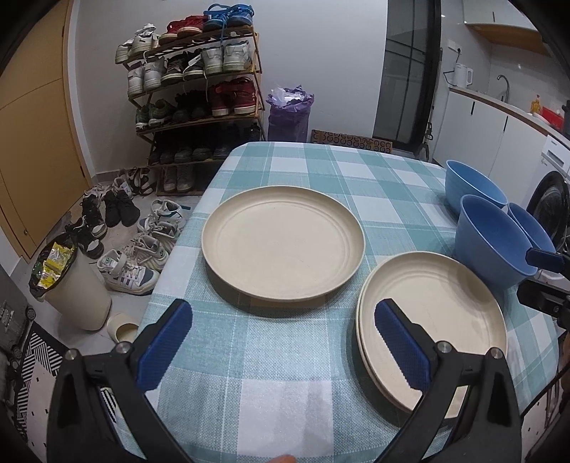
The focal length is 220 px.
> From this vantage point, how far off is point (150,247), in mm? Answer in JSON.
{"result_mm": 731}
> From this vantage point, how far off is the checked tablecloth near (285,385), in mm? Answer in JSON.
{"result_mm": 153}
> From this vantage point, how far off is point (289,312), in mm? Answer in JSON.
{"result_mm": 207}
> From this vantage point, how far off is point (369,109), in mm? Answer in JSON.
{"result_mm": 1007}
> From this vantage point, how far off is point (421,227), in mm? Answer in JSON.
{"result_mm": 315}
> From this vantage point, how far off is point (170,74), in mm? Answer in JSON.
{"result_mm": 638}
